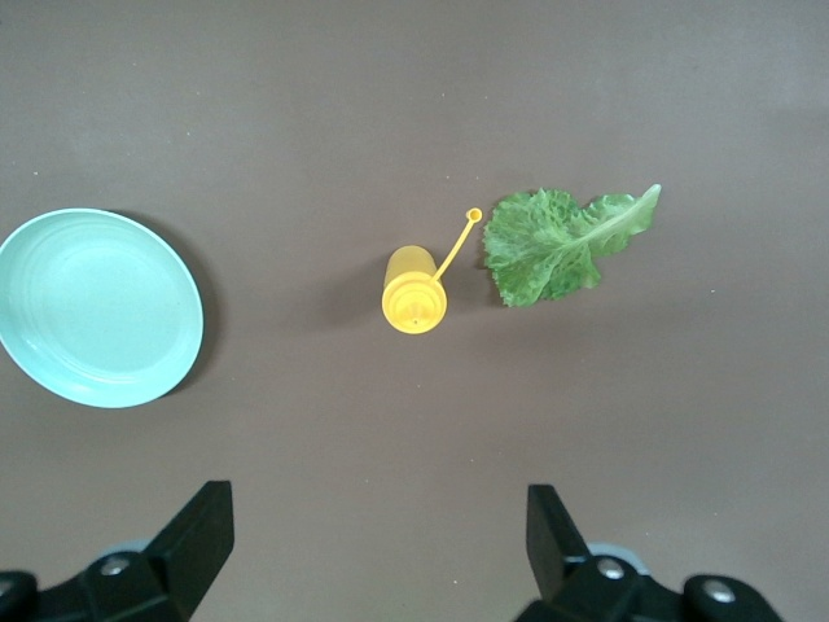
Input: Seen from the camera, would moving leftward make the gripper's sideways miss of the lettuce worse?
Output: yes
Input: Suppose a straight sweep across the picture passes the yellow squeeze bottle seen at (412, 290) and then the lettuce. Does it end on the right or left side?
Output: right
